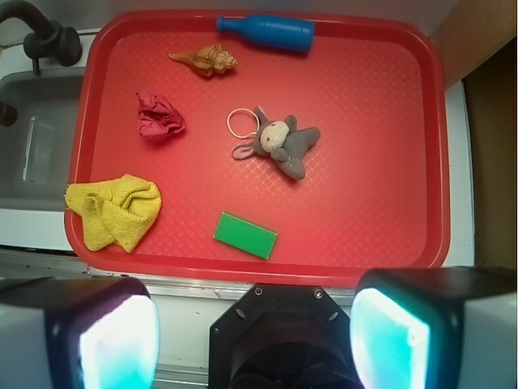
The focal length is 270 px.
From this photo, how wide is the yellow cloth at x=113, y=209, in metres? 0.081 m.
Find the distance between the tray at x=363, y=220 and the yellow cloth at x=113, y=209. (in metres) 0.261 m.
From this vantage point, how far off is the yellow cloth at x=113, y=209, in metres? 0.260 m.
